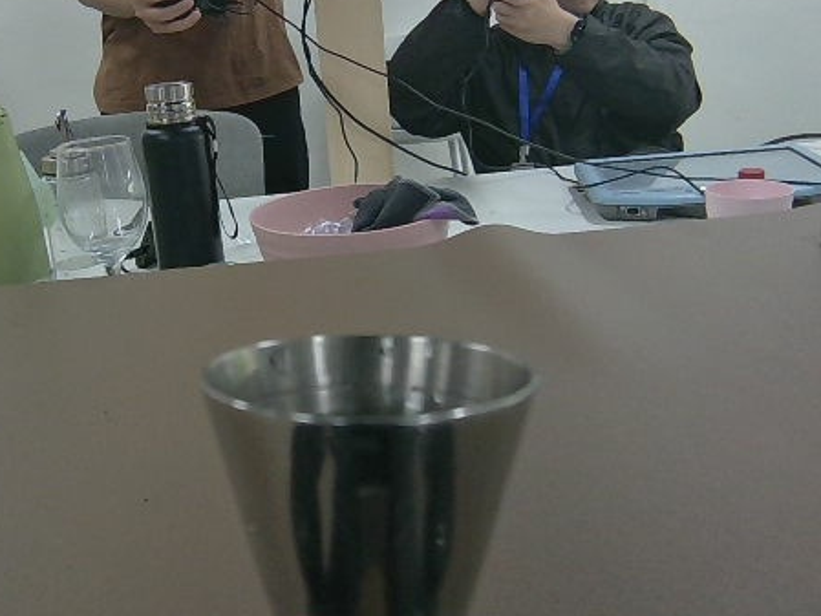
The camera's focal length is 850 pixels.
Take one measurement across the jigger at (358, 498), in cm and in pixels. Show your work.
Actual size ≈ 4.9 cm
Opposite edges: (236, 498), (500, 498)
Size in pixels = 500 - 236 = 264 px
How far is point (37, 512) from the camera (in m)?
0.35
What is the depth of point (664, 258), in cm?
57.7
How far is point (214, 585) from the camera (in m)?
0.30
